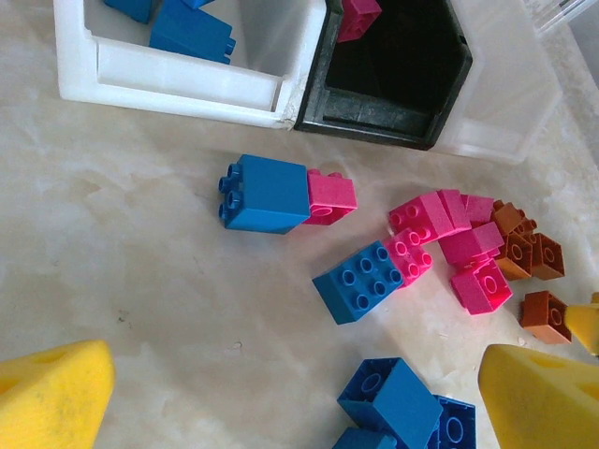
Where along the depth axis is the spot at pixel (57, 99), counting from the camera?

Roughly 189 mm from the viewpoint.

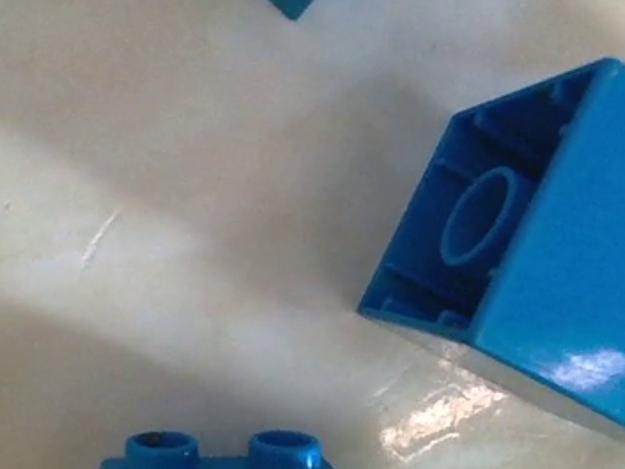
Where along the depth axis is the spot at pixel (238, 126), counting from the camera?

Roughly 95 mm from the viewpoint.

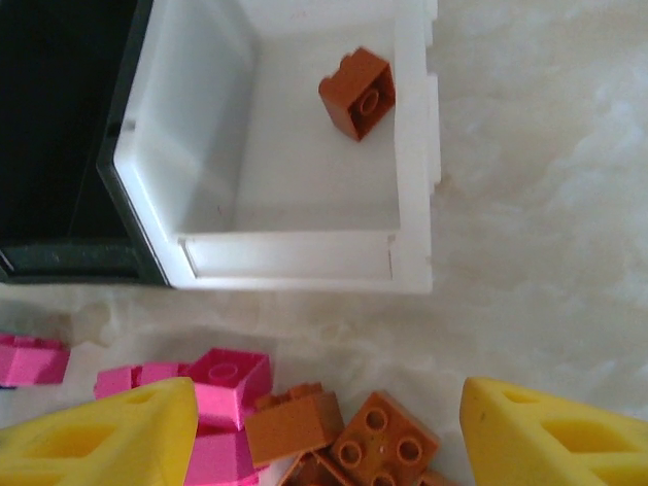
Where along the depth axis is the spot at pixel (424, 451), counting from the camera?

Roughly 150 mm from the viewpoint.

